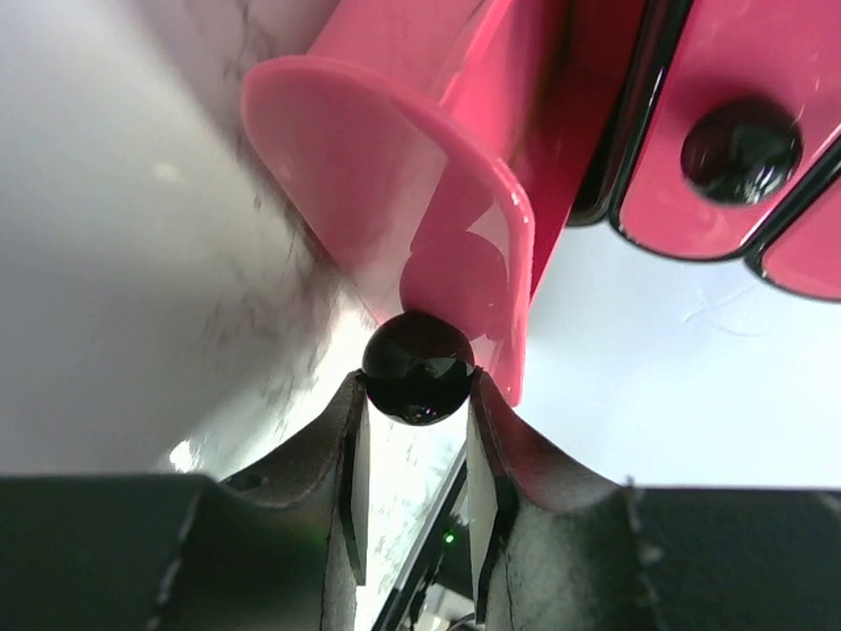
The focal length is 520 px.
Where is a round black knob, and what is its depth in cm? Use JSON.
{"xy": [743, 150], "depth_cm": 13.8}
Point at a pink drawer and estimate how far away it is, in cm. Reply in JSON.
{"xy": [772, 51], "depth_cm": 12.9}
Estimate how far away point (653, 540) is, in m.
0.04
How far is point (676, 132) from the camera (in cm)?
16.5
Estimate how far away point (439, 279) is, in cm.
11.8
